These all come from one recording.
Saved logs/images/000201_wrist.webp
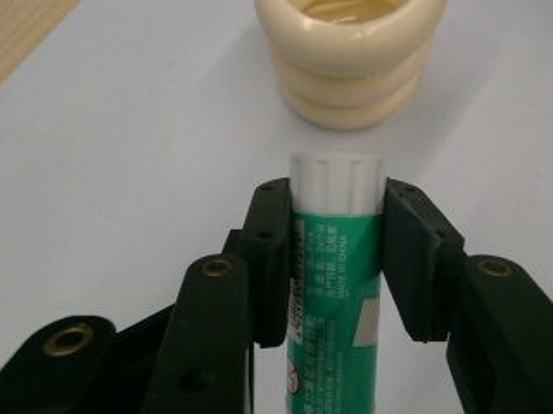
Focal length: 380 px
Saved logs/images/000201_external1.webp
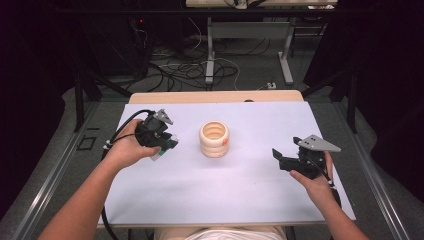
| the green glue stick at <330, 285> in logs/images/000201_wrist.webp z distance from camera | 9.4 cm |
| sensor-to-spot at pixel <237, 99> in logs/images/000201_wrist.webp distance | 28.7 cm |
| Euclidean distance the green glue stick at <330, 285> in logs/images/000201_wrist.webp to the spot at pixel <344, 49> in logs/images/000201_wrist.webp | 13.0 cm |
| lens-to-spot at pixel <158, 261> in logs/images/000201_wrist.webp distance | 26.8 cm |
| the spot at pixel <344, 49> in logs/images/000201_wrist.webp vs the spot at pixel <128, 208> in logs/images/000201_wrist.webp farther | the spot at pixel <128, 208> in logs/images/000201_wrist.webp |
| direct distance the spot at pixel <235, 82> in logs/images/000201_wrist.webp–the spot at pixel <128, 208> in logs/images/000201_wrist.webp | 12.3 cm |
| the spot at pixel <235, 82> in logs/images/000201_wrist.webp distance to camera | 29.0 cm |
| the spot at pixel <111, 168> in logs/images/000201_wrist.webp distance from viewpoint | 29.1 cm |
